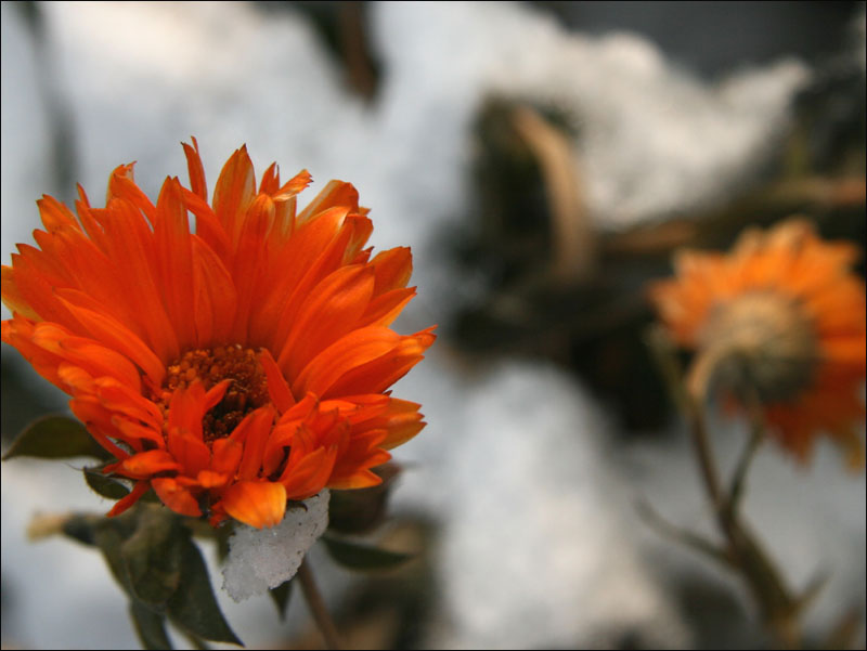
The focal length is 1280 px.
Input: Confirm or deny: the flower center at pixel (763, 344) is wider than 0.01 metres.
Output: Yes.
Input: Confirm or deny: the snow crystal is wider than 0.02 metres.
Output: No.
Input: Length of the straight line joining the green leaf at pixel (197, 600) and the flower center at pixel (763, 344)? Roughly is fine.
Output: Somewhere around 0.16 metres.
